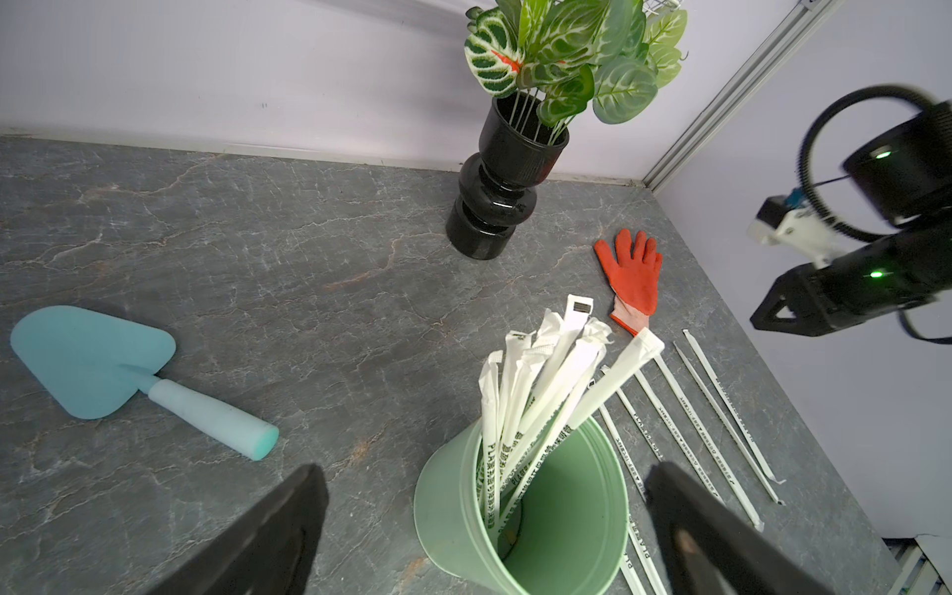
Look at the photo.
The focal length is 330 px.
What left-right and up-down translation of the end effector aligns it with the cup at <463, 504>, leaving depth alone? Write numbers in words.

Zero inches to the left, four inches down

Tool tip moves 10 inches along its heading. Still short of the teal trowel at <93, 361> afterwards?

No

I need to line up with the teal trowel at <93, 361>. How far sideways? Write numbers in words.

Twelve inches to the left

